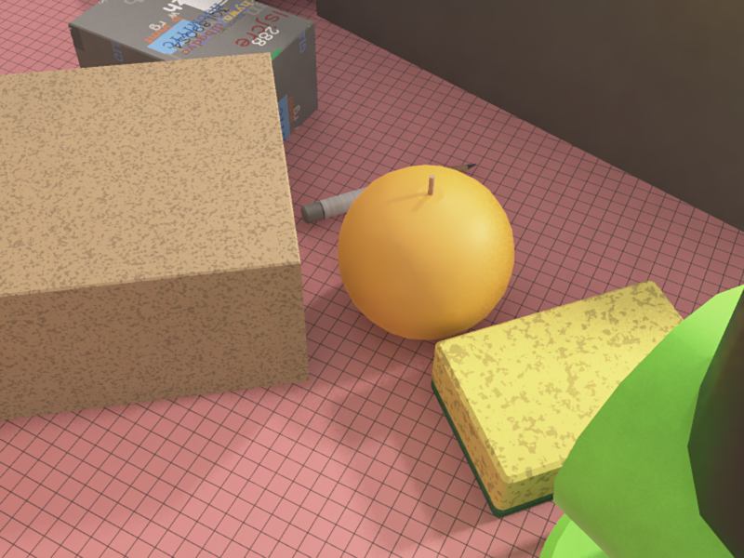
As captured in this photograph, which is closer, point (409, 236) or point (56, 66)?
point (409, 236)

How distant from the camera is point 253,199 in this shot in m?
0.36

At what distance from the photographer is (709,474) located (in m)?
0.20

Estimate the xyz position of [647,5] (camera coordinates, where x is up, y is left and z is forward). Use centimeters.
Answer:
(13.5, -13.6, 42.9)

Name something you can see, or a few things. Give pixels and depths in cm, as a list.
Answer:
- sponge (541, 386): 36.4 cm

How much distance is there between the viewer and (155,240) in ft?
1.14

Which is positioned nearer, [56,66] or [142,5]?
[142,5]

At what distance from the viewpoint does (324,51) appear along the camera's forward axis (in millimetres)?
573

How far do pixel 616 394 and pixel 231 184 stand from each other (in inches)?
7.90

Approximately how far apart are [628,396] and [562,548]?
0.12 m

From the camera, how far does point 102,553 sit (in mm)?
349

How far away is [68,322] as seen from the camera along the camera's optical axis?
345mm

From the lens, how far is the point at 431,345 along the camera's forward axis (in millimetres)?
418

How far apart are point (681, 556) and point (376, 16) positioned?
1.397 ft

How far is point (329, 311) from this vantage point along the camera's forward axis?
431mm

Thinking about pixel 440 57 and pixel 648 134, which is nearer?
pixel 648 134

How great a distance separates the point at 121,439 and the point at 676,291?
11.00 inches

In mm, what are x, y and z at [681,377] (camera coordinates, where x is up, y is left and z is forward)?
(-25, -79, 221)
